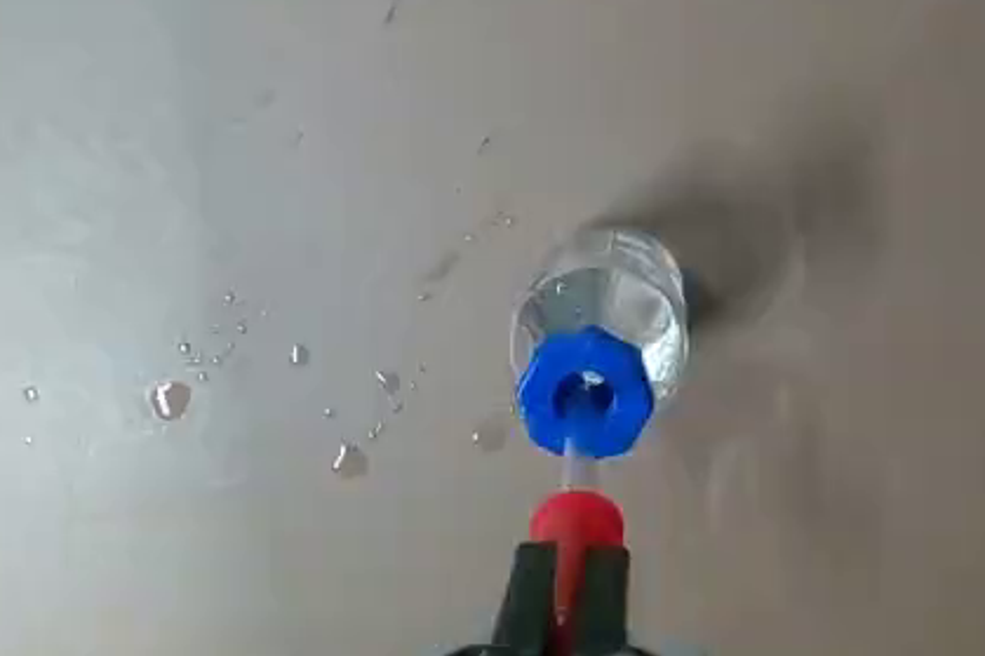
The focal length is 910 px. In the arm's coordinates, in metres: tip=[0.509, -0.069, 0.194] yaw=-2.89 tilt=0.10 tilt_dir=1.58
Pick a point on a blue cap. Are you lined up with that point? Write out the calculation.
Blue cap: pixel (584, 386)
Where the gripper would land: (602, 408)
Gap right in the picture ≈ -0.005 m
Gap up in the picture ≈ 0.004 m
Picture right, in the arm's axes = (cos(yaw), sin(yaw)) = (cos(-2.89), sin(-2.89)) = (-0.969, -0.249)
Picture up, in the arm's axes = (-sin(yaw), cos(yaw)) = (0.249, -0.969)
Move = gap right × picture right + gap up × picture up = -0.005 × (-0.969, -0.249) + 0.004 × (0.249, -0.969) = (0.006, -0.003) m
Target = tip + move = (0.509, -0.069) + (0.006, -0.003) = (0.515, -0.072) m
Distance to move = √(0.006² + (-0.003)²) = 0.007 m
Lined up (within 0.02 m)? 0.007 < 0.02, so yes
